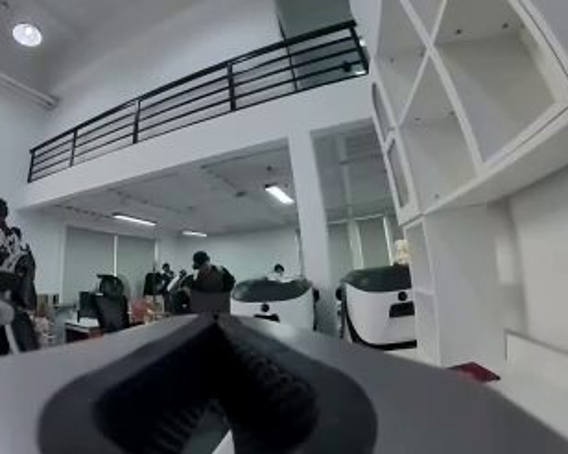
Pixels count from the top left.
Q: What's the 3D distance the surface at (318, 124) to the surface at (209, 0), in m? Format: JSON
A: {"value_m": 2.79}
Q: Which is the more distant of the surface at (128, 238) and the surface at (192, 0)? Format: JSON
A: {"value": "surface at (128, 238)"}
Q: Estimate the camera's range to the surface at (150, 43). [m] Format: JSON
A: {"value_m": 3.49}
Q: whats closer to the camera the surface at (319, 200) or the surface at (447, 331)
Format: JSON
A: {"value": "surface at (447, 331)"}
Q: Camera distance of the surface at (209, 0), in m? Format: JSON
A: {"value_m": 3.17}
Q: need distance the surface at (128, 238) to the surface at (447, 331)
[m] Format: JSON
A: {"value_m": 6.77}
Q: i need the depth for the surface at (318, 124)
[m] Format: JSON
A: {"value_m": 2.49}
